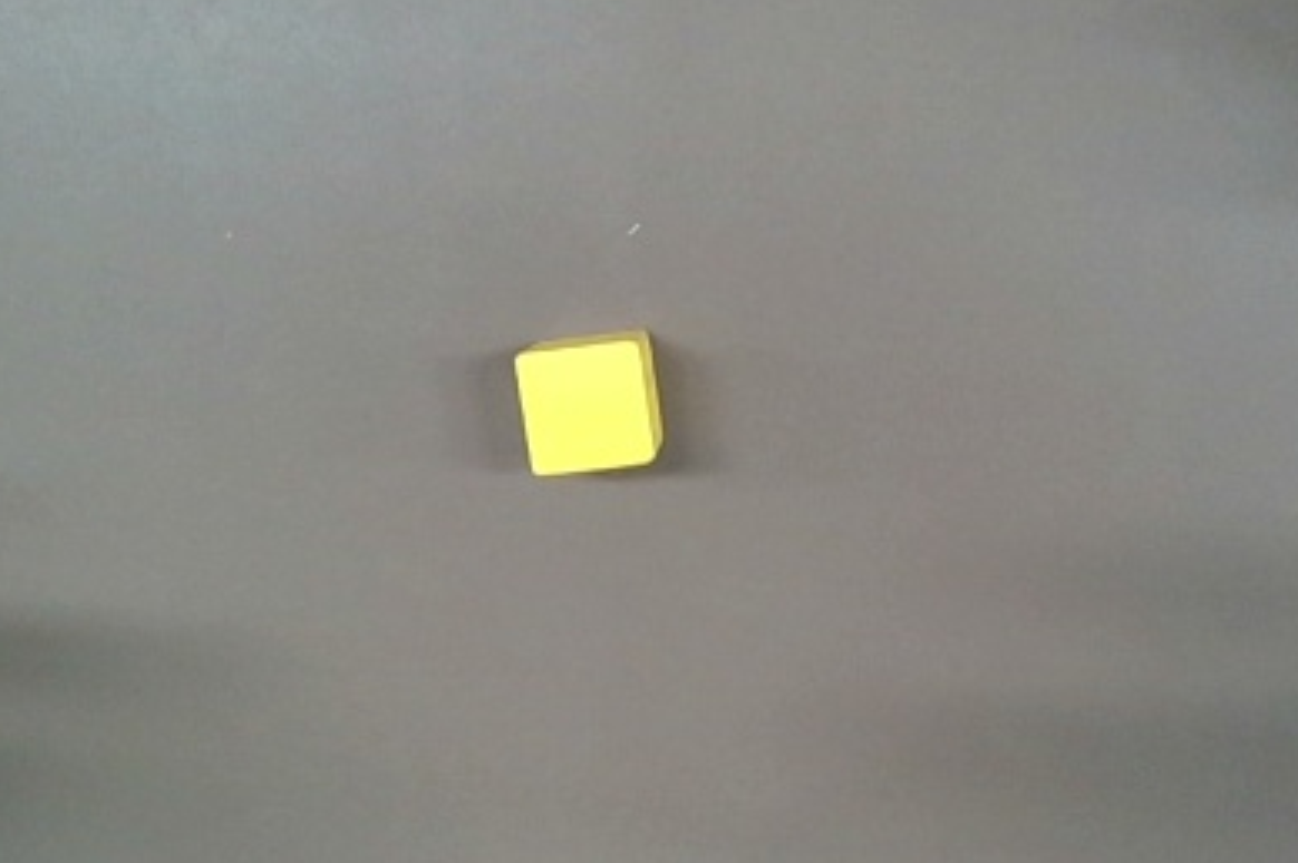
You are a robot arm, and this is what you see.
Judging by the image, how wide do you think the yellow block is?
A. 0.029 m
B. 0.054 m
B
